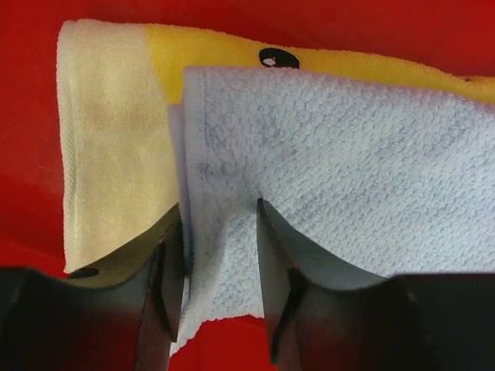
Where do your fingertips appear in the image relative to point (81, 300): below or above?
The fingertips appear above point (81, 300) in the image.

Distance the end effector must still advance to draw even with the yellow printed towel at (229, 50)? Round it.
Measured along the approach axis, the fingertips are short of the yellow printed towel at (229, 50) by 0.04 meters.

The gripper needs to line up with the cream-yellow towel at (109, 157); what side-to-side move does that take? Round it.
The side-to-side move that centers the gripper on the cream-yellow towel at (109, 157) is 0.05 meters left.

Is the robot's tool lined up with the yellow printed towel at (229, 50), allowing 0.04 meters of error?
No

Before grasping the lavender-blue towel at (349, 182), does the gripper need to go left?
No

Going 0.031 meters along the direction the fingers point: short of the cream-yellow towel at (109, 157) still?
No

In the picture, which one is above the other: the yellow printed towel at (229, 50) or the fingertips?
The yellow printed towel at (229, 50) appears above the fingertips in the picture.

